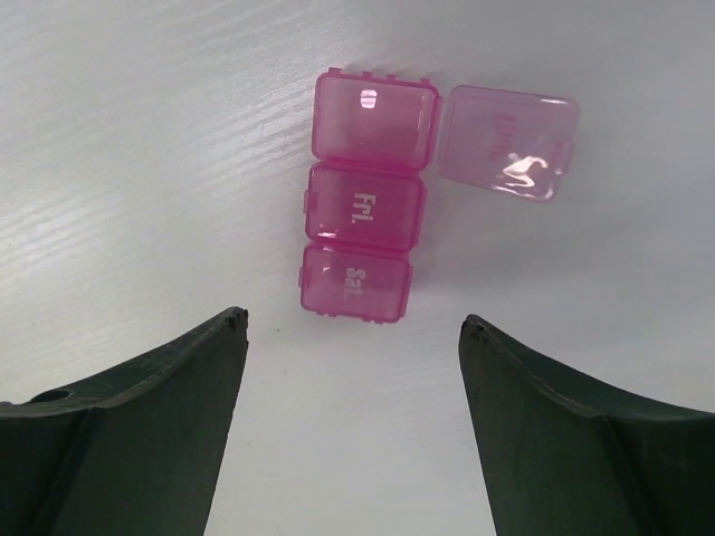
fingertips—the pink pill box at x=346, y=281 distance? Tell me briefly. Estimated at 16 millimetres.
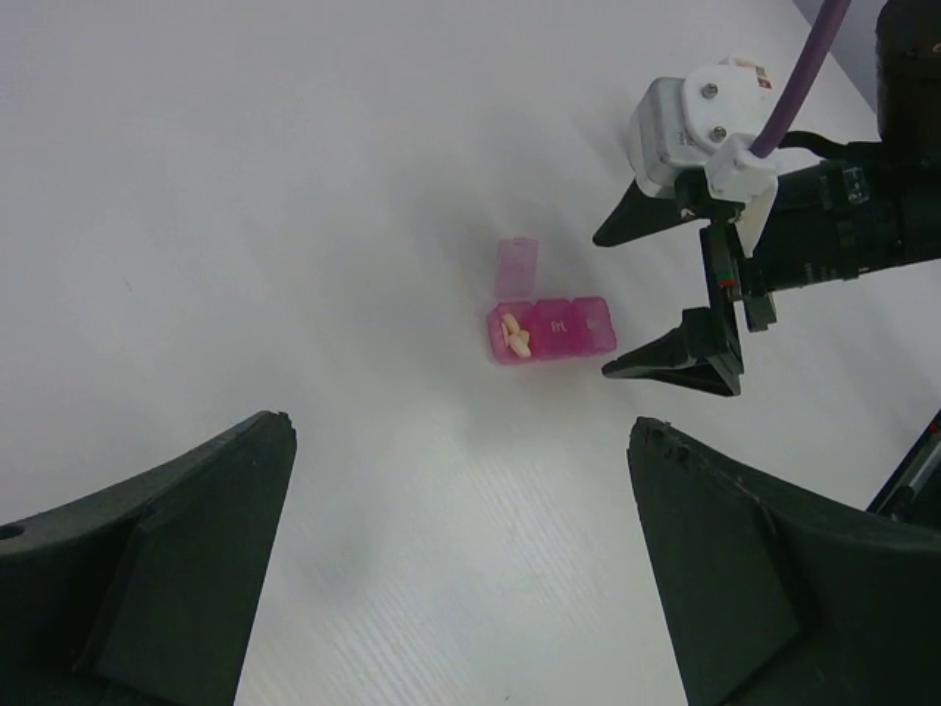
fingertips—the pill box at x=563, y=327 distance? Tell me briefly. Estimated at 242 millimetres.
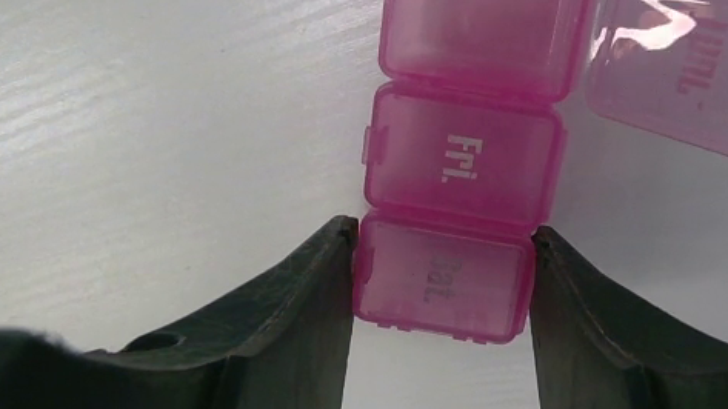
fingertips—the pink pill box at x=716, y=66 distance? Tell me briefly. Estimated at 73 millimetres.
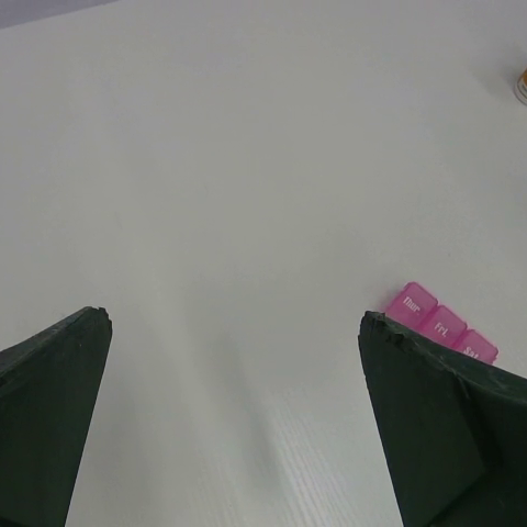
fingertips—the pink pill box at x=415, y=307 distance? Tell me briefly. Estimated at 241 millimetres.
